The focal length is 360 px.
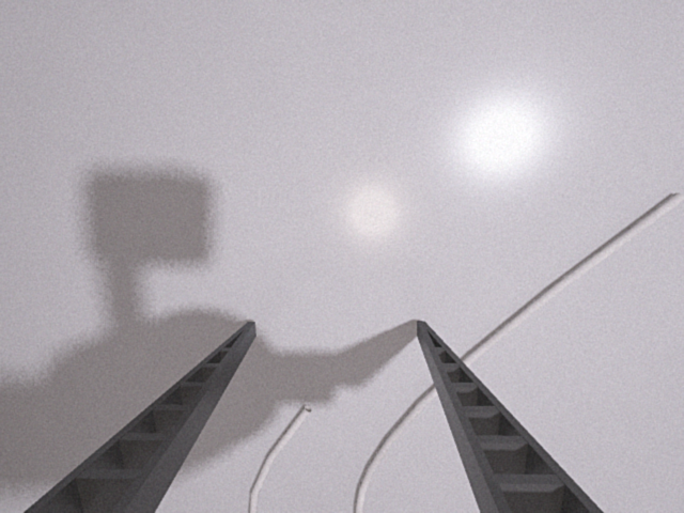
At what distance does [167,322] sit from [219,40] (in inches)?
5.00

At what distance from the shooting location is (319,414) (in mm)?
179

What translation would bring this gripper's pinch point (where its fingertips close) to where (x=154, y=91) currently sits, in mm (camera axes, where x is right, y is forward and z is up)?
(-75, -16, 102)

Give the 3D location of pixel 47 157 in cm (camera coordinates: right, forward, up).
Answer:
(-13.0, 15.7, 4.4)

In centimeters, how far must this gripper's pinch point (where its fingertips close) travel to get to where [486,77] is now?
12.2

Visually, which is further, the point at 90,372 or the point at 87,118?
the point at 90,372

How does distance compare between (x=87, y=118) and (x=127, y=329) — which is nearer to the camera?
(x=87, y=118)

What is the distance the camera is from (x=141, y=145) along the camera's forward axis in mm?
153

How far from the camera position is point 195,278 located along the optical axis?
0.166 metres

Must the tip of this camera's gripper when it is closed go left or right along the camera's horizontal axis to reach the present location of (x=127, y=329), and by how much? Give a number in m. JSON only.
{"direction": "left", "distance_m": 0.102}

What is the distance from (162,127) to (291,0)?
73 mm

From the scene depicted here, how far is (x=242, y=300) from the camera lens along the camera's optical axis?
0.167 metres

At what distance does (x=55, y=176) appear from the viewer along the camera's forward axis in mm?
158

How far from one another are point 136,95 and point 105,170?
0.035 m

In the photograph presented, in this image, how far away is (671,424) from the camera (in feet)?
0.559

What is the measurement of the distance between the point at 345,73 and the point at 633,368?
7.26 inches

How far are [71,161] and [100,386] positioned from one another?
0.111m

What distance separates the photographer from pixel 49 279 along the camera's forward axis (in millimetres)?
170

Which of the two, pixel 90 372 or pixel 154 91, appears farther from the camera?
pixel 90 372

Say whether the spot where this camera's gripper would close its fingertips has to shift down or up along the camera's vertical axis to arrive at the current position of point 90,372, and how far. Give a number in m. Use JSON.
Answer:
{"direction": "down", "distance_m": 0.026}

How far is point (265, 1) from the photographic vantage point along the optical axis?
138mm

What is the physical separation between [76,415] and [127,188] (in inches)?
4.92

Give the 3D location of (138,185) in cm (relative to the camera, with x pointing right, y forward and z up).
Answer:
(-9.0, 15.7, 3.1)

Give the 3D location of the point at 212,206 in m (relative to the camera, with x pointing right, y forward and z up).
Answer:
(-0.058, 0.158, 0.022)

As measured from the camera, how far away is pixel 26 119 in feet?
0.503
